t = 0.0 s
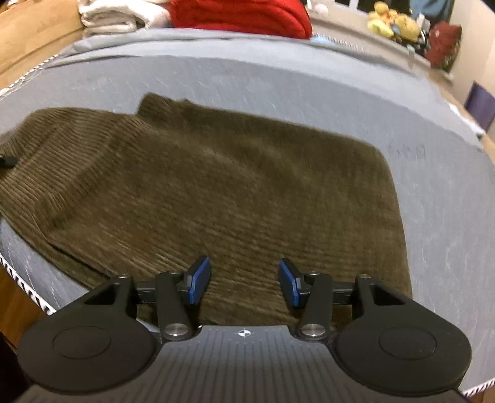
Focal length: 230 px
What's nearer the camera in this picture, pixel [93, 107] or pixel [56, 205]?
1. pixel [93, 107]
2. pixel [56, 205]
2
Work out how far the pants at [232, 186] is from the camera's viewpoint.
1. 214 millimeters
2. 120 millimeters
1
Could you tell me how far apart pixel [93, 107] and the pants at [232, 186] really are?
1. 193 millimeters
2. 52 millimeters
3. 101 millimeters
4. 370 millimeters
4
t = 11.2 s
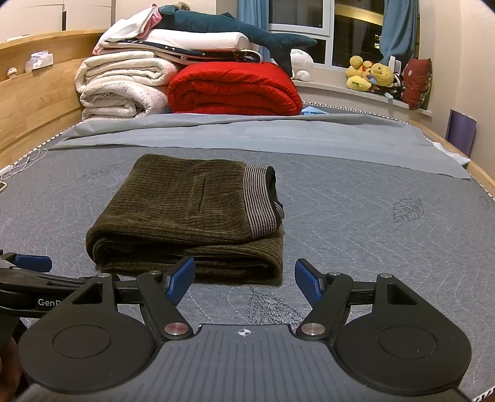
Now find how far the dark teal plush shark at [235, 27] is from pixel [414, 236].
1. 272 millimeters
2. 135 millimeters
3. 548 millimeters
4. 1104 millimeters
4
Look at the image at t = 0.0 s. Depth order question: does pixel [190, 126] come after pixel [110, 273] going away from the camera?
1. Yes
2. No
1
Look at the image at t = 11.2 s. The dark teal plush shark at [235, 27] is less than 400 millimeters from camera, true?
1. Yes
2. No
2
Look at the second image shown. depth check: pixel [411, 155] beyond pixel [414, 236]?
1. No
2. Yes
2
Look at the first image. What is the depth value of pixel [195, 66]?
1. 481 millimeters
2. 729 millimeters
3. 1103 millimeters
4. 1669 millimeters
1
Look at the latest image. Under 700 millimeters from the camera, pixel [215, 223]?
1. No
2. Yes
2
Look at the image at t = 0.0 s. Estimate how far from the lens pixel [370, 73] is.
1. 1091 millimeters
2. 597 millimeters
2
